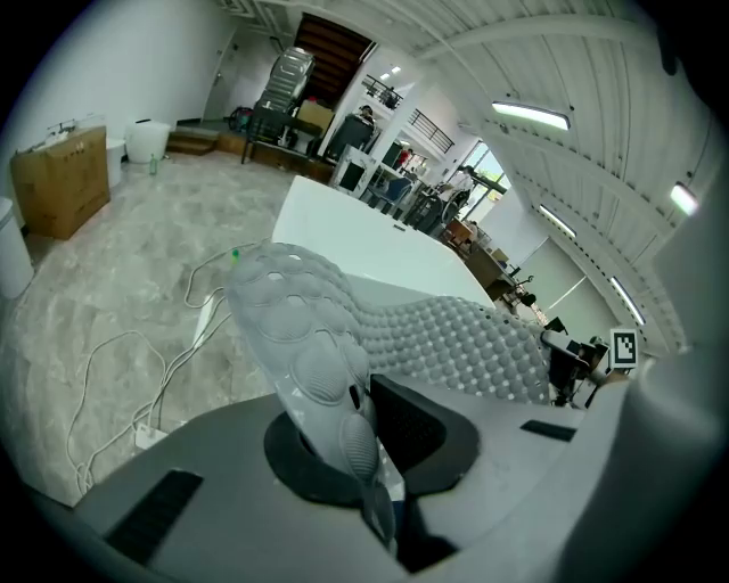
Point to any tub.
(365, 245)
